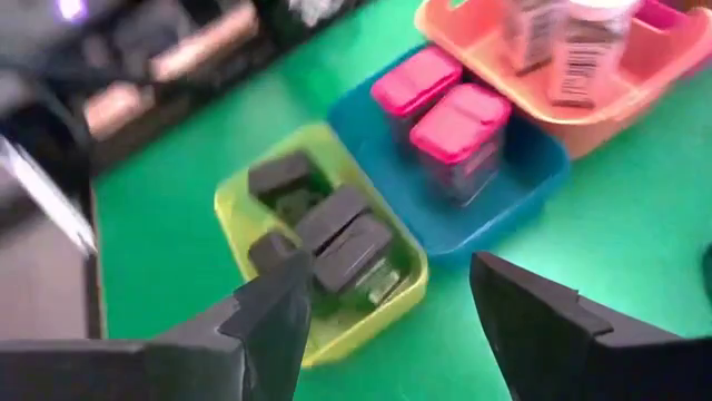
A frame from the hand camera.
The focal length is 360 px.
Find the depth of the yellow tray at column 240, row 212.
[a] 8 in [b] 3 in [c] 5 in [d] 14 in
Answer: d
How much does the wrist need to advance for the fingertips to be even with the blue tray at column 523, row 183?
[a] 3 in [b] 9 in [c] 5 in
Answer: b
Lateral offset, tool tip to the blue tray at column 523, row 183?
[a] right 5 in [b] left 5 in
Answer: a
Does reaching the yellow tray at column 240, row 212 mean moving the hand left or right?
[a] right [b] left
Answer: b
